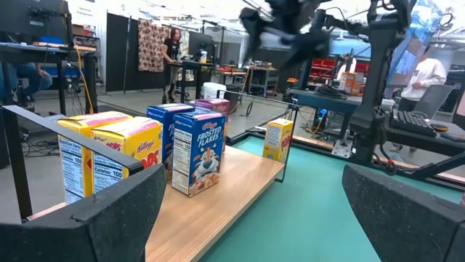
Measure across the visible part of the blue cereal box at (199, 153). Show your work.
Real span ~ 7.7 cm
Edge pixels: (174, 152), (221, 154)
Span in pixels = sqrt((221 - 174)**2 + (154 - 152)**2) = 47 px
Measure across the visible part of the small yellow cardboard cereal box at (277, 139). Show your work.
Real span ~ 6.2 cm
Edge pixels: (265, 137), (289, 141)
Span in pixels = sqrt((289 - 265)**2 + (141 - 137)**2) = 24 px
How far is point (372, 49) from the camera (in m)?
0.60
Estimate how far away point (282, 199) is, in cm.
47.7
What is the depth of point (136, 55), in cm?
438.7
